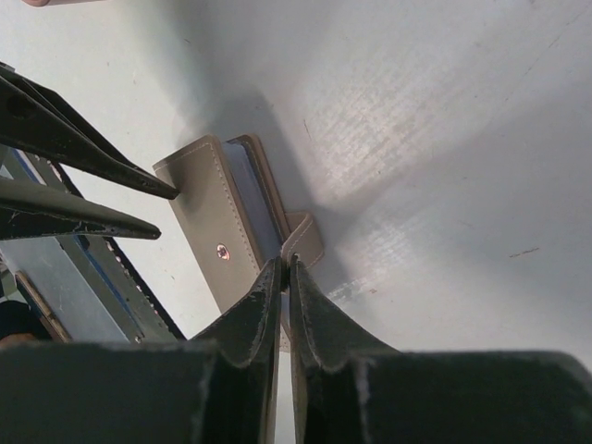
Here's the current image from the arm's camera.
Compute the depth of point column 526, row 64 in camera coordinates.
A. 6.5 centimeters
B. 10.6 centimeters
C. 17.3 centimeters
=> B
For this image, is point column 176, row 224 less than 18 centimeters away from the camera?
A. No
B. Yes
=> A
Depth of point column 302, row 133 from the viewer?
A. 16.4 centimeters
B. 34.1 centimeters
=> A
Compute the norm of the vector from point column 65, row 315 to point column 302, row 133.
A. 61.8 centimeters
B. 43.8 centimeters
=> A
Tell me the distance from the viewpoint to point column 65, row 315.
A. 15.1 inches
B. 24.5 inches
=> B
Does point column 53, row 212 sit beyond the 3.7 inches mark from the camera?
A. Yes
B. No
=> A
